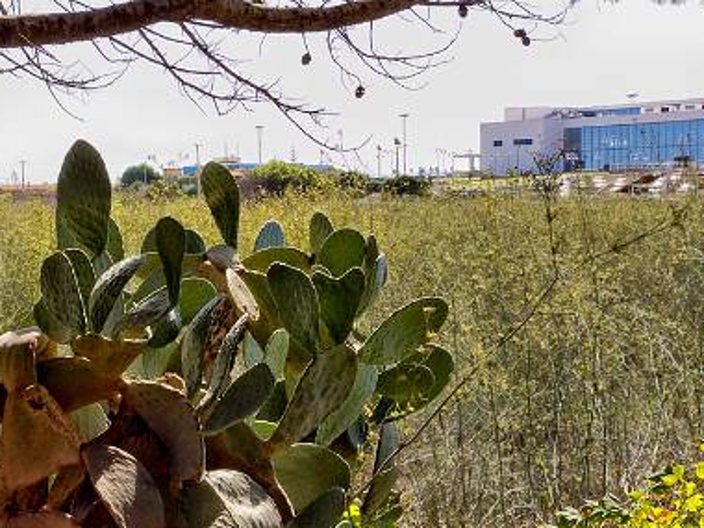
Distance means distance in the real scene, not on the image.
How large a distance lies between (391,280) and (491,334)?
1.68 meters

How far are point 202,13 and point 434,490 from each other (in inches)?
66.3

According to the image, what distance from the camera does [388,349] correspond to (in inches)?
75.9

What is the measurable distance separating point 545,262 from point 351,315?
10.2ft

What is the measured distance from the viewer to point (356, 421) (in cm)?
201

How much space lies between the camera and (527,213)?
7.77 m

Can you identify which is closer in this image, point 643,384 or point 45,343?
point 45,343

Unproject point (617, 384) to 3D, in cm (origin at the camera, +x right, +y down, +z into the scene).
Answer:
(74, 33, 371)

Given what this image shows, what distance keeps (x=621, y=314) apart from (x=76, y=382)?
2976mm

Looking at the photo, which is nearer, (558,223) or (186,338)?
(186,338)

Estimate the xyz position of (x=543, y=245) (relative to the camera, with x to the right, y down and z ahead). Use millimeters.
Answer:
(908, -87, 6347)

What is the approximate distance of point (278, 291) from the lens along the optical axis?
1673mm

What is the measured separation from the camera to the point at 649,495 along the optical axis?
6.86 feet

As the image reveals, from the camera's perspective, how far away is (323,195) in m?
10.1

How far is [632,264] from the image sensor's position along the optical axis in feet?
20.1

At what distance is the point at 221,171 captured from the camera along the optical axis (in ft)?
6.28

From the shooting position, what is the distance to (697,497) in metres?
1.80

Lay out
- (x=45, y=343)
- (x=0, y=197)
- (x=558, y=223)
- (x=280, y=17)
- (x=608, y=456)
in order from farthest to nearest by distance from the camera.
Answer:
1. (x=0, y=197)
2. (x=558, y=223)
3. (x=608, y=456)
4. (x=280, y=17)
5. (x=45, y=343)

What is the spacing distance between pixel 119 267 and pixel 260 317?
0.87 ft

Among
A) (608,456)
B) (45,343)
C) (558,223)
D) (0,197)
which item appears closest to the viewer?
(45,343)

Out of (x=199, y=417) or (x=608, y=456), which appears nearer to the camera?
(x=199, y=417)

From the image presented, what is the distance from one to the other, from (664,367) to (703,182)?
10.2 feet

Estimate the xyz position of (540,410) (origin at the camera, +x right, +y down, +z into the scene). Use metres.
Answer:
(0.51, 0.40, 3.64)
